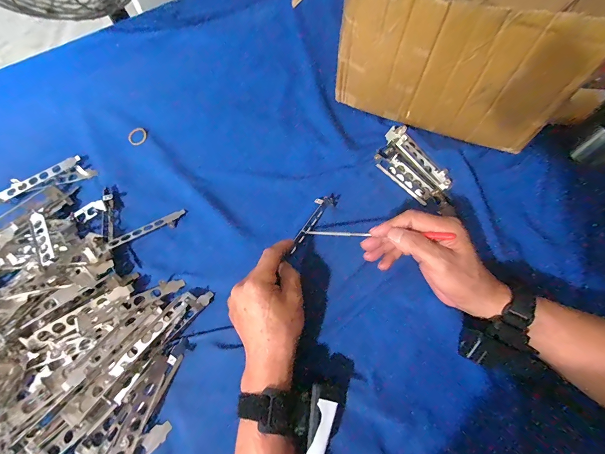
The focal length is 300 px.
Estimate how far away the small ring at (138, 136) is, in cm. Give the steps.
Endpoints: (127, 136), (147, 136)
Physical size ≈ 3.3 cm
Size in pixels = 147 - 127 = 20 px
Depth = focal length × physical size / size in pixels = 300 × 3.3 / 20 = 49.5 cm
